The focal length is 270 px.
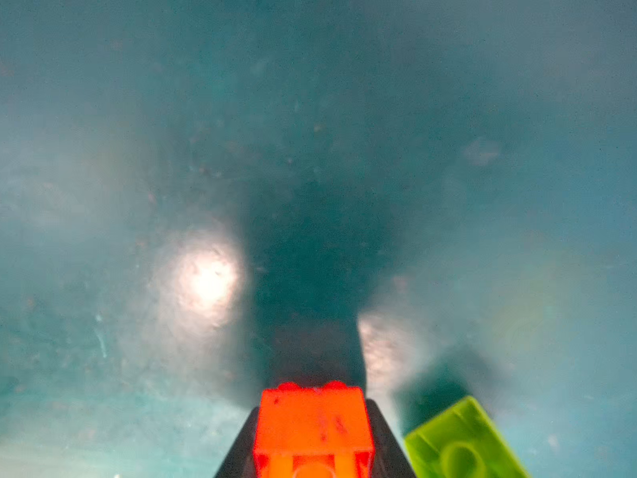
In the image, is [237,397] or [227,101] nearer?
[227,101]

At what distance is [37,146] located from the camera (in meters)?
0.07

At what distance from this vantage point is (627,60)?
0.07 m

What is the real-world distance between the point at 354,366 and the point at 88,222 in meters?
0.09

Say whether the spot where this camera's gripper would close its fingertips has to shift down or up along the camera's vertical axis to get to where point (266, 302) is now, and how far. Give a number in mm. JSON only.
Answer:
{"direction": "up", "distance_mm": 37}

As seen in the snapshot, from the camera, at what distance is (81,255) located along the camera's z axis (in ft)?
0.25

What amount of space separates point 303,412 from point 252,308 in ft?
0.10

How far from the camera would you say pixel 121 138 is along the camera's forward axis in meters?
0.07

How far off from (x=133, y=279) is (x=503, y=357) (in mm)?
127

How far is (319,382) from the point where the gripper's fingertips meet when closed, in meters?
0.009

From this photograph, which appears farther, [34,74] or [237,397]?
[237,397]

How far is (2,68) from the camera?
6.2cm

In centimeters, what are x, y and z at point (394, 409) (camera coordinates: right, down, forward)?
(2.9, 6.1, 10.1)

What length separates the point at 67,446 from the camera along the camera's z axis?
9.8 cm

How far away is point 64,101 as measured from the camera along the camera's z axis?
65 millimetres

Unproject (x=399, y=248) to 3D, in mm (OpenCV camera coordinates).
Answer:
(24, 3, 81)

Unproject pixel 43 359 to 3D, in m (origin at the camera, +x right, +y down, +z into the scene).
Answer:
(-0.094, 0.038, 0.086)

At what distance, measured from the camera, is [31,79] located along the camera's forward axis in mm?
63

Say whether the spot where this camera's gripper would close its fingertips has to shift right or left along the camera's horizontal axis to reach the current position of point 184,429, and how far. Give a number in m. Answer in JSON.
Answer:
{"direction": "left", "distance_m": 0.048}

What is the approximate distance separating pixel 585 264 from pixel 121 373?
0.16 metres

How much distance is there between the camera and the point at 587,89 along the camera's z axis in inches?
2.82

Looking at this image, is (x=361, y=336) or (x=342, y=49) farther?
(x=361, y=336)

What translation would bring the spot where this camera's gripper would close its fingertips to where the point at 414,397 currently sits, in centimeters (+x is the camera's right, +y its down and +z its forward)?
(4.0, 0.0, 0.9)

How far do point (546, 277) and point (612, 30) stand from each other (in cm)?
6.1

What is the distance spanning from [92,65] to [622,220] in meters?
0.15
